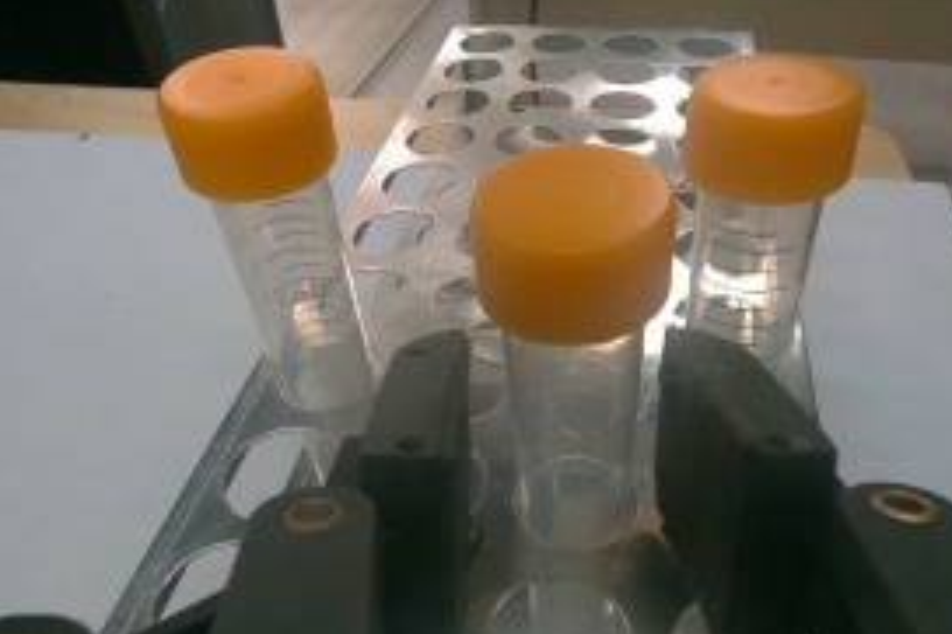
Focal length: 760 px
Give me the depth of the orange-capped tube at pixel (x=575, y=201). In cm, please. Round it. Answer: 7 cm
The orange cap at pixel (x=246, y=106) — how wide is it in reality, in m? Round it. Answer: 0.02 m
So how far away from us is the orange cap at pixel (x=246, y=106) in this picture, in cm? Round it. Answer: 9 cm
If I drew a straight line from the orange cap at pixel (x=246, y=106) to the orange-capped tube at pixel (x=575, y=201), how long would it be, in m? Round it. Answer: 0.04 m
